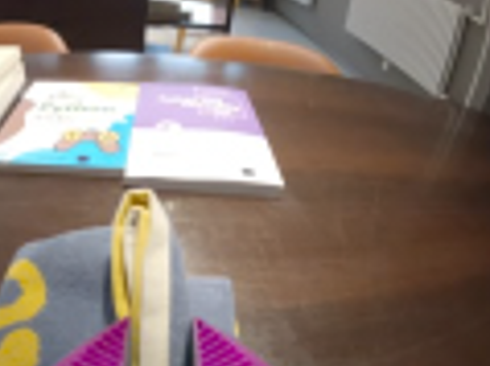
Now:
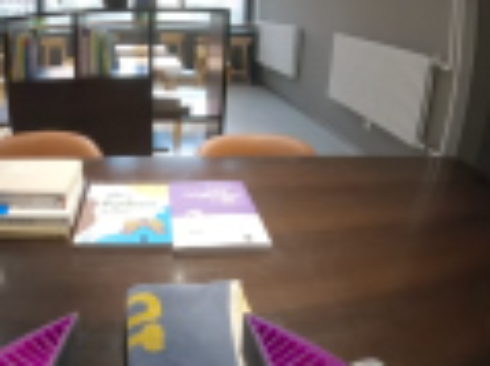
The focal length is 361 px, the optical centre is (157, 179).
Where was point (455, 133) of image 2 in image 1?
[481, 91]
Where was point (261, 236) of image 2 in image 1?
[268, 172]
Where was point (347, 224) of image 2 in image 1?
[388, 169]
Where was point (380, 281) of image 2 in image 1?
[435, 266]
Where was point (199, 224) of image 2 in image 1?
[172, 142]
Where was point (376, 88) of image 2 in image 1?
[399, 28]
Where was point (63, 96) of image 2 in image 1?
out of view
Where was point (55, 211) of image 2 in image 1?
out of view
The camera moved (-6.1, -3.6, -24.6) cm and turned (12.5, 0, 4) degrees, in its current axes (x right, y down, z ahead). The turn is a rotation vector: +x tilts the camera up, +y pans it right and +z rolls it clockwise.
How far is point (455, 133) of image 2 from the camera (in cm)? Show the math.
In image 1: (481, 91)
Lens distortion: too large to triangulate
Depth by eye ≈ 174.3 cm
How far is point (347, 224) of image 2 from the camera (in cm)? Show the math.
In image 1: (388, 169)
Lens distortion: too large to triangulate
Depth by eye ≈ 72.2 cm
